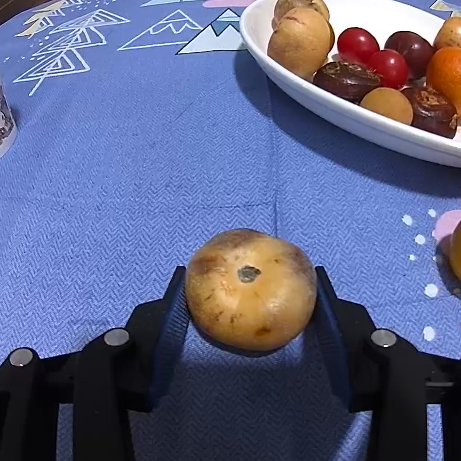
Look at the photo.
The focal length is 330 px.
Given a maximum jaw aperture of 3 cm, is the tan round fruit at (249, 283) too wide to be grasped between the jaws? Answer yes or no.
Yes
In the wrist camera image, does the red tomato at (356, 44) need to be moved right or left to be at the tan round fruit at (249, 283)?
left
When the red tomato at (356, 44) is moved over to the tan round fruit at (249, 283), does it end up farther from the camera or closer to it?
closer
